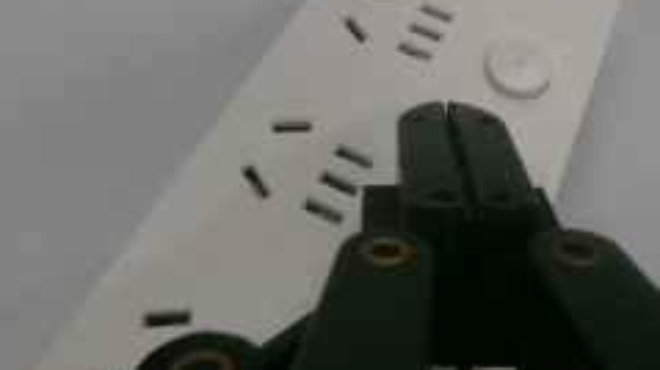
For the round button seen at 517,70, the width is 14 mm.
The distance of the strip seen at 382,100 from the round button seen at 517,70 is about 30 mm.
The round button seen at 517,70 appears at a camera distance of 129 mm.
